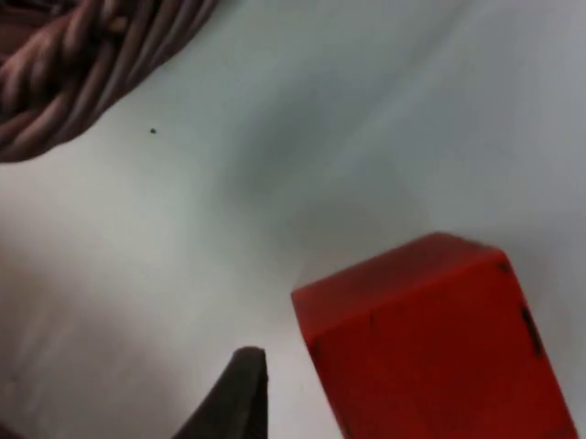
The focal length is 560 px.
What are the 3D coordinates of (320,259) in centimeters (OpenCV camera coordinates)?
(0.9, 0.8, 17.4)

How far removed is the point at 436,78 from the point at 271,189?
2.42 inches

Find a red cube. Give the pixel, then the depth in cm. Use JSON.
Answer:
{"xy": [430, 347], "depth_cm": 12.9}

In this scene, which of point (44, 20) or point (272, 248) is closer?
point (44, 20)

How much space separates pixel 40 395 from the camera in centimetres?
17.3

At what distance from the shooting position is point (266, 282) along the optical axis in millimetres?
174

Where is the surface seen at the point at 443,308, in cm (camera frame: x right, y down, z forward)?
(3.5, 1.7, 12.9)

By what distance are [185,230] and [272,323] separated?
0.040m

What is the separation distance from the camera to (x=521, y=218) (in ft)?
0.581

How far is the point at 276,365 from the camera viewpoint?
175 millimetres

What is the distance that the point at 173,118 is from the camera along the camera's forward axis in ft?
0.555

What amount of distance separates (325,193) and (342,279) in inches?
1.11

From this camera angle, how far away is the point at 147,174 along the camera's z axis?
0.557 feet

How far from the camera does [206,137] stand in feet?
0.558

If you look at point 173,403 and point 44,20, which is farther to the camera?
point 173,403

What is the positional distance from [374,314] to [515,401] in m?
0.039

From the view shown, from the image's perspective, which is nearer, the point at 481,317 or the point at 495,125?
the point at 481,317

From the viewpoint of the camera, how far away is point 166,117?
0.555 ft
